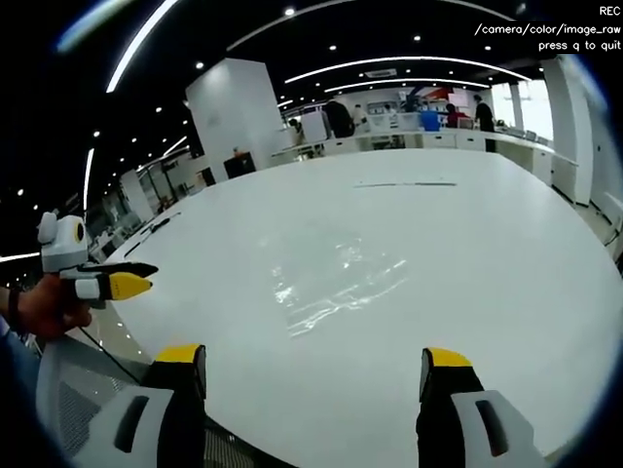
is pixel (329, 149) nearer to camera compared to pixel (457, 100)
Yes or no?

yes

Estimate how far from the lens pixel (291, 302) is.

approximately 0.8 feet

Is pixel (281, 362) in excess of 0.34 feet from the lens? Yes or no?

yes

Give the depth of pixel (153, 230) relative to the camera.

approximately 2.8 feet

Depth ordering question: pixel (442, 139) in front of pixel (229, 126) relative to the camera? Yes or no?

yes

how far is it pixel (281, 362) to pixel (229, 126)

approximately 8.7 feet

